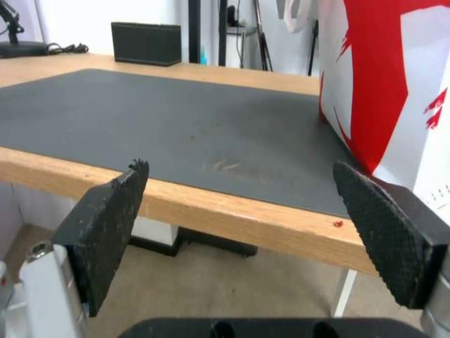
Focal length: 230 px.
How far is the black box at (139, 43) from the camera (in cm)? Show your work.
Physical size: about 22.4 cm
Opposite edges: (113, 42), (180, 46)
Size in pixels = sqrt((180 - 113)^2 + (46 - 42)^2) = 67 px
Depth = focal length * physical size / size in pixels = 230 * 22.4 / 67 = 76.9 cm
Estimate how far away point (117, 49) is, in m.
0.78
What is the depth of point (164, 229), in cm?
118.7
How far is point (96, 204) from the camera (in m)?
0.09
